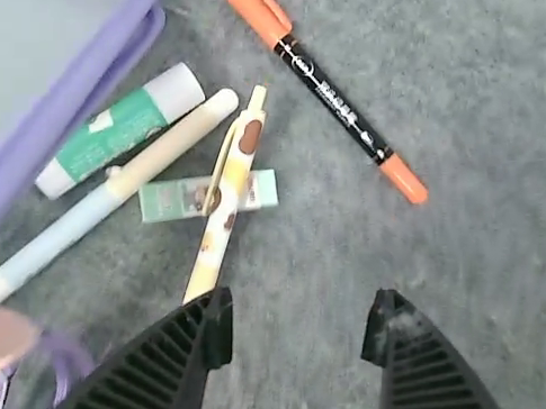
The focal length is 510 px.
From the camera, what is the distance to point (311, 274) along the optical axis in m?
0.23

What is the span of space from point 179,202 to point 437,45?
0.494 ft

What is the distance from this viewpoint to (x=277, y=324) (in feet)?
0.75

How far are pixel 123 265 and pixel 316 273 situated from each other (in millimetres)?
88

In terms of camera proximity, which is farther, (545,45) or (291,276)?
(545,45)

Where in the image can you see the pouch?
(7,63)

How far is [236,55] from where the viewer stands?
9.72 inches

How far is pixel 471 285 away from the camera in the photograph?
0.24 metres

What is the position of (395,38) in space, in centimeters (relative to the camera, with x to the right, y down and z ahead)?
(6.1, -8.3, 25.6)

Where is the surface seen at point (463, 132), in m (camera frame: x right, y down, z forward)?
(0.093, -0.036, 0.251)

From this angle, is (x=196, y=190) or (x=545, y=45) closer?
(x=196, y=190)

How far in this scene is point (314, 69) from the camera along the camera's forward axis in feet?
0.78

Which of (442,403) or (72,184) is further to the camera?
(72,184)

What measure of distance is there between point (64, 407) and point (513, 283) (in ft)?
0.71

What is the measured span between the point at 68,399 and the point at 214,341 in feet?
0.12

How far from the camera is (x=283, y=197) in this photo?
0.24 metres

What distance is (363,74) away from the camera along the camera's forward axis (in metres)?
0.25

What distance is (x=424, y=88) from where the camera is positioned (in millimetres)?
253
